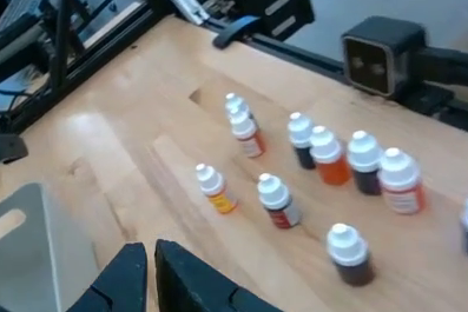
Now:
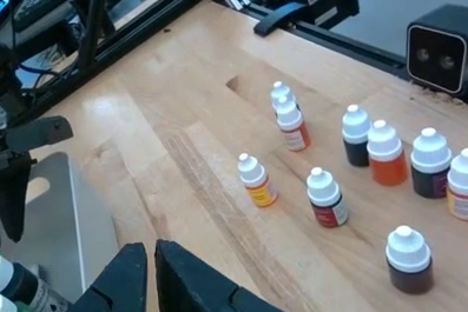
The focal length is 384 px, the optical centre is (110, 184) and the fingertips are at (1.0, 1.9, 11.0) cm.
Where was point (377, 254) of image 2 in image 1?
[326, 251]
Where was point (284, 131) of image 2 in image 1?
[240, 139]
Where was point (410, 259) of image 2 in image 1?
[350, 254]
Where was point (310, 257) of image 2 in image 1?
[268, 258]
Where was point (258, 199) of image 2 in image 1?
[219, 206]
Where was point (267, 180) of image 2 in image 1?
[225, 188]
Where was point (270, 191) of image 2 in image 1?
[229, 198]
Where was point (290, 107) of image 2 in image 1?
[242, 117]
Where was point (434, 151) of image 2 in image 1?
[366, 152]
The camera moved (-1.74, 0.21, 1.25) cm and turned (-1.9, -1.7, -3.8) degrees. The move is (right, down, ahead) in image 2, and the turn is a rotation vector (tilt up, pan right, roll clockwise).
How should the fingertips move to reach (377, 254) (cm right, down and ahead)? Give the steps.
Match in image 1: (326, 251)
Lens distortion: small
Without the rotation = (326, 251) rotated by (1.9, 1.7, 3.8) degrees = (335, 254)
Shift in x = 335 - 377 = -42 px
Pixels from centre = 335 - 110 = 225 px
Depth = (focal length * move right - pixels from centre * move ahead) / shift = (384 * (-1.74) - 225 * 1.25) / (-42) = (-668.16 - 281.25) / (-42) = -949.41 / (-42) = 22.6 cm
Right of the camera ~ 15.9 cm
Down from the camera ~ 4.2 cm
From the fingertips = (right, down, depth) - fingertips = (15.9, 4.2, 22.6) - (1.0, 1.9, 11.0) = (14.9, 2.3, 11.6) cm
Between the fingers? no
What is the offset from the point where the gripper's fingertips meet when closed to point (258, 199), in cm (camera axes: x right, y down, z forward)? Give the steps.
Match in image 1: (219, 206)
Lens distortion: small
Without the rotation = (219, 206) rotated by (1.9, 1.7, 3.8) degrees = (230, 201)
Shift in x = 230 - 258 = -28 px
Pixels from centre = 230 - 110 = 120 px
Depth = (focal length * move right - pixels from centre * move ahead) / shift = (384 * (-1.74) - 120 * 1.25) / (-28) = (-668.16 - 150) / (-28) = -818.16 / (-28) = 29.2 cm
Right of the camera ~ 11.4 cm
Down from the camera ~ 1.2 cm
From the fingertips = (right, down, depth) - fingertips = (11.4, 1.2, 29.2) - (1.0, 1.9, 11.0) = (10.4, -0.7, 18.2) cm
Between the fingers? no
